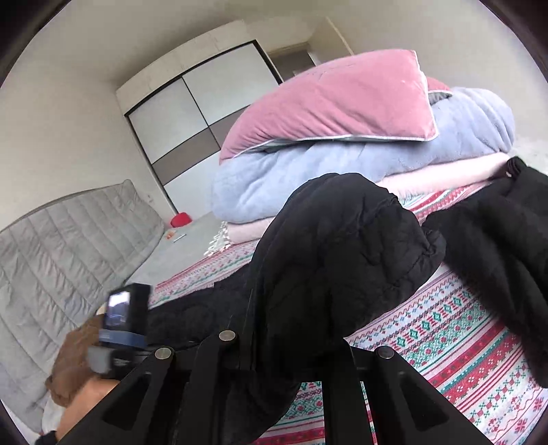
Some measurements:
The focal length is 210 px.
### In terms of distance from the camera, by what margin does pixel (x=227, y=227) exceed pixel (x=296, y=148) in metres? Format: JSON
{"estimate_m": 0.113}

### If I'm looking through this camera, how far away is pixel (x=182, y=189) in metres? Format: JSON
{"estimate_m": 2.145}

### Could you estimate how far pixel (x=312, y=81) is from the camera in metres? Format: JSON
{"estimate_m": 0.442}

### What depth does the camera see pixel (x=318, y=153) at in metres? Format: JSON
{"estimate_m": 0.486}

